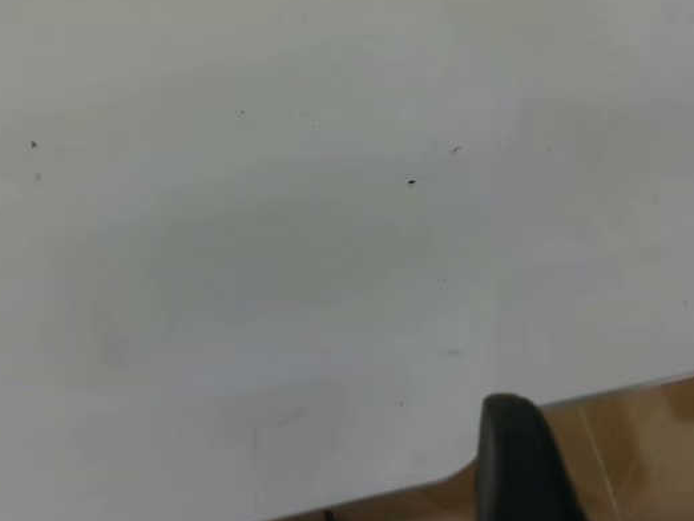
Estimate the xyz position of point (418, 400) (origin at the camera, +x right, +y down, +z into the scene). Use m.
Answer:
(0.036, 0.071, 0.414)

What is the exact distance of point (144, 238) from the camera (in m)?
0.438

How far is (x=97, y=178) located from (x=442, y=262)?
0.194 metres

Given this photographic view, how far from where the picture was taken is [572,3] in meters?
0.488

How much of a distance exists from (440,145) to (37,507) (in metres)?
0.281

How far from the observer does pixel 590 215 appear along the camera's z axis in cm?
44.7

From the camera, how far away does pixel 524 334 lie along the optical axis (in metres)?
0.426

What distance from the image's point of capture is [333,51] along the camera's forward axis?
0.476 meters

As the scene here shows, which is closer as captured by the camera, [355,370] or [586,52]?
[355,370]

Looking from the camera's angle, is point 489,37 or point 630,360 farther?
point 489,37

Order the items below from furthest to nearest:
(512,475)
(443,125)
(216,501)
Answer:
(443,125), (216,501), (512,475)

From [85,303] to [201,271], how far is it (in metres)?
0.062

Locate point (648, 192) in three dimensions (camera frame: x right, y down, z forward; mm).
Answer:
(164, -37, 452)

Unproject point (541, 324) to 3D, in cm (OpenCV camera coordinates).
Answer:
(10.1, 3.4, 42.8)

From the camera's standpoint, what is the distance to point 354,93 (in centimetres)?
46.8

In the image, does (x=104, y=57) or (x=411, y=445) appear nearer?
(x=411, y=445)

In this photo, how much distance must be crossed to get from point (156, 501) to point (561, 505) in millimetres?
334

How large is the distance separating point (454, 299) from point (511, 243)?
1.77 inches

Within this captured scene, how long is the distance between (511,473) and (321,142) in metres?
0.370

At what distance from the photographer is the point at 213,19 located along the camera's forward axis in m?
0.482

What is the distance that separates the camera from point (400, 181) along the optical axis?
0.451 meters

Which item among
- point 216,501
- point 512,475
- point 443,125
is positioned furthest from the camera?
point 443,125

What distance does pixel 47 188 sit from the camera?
0.446m
